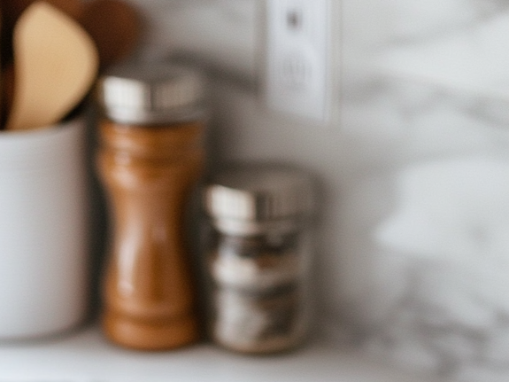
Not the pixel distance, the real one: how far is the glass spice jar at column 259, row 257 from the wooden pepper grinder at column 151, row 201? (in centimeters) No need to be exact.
8 cm
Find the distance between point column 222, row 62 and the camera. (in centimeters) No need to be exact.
133 cm
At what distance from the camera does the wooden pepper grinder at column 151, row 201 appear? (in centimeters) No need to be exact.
131 cm
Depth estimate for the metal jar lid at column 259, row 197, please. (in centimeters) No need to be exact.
126 cm
